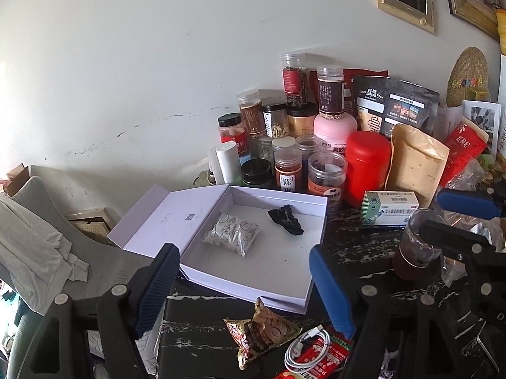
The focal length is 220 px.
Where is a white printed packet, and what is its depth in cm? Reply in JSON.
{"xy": [231, 235], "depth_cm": 41.5}
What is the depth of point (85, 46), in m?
0.42
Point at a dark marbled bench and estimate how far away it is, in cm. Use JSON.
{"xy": [198, 358], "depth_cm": 26.7}
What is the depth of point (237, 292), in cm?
33.7
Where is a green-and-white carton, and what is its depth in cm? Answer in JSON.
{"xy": [389, 209], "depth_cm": 37.4}
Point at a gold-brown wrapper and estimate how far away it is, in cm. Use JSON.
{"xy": [261, 333], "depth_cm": 26.0}
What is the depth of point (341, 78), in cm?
40.5
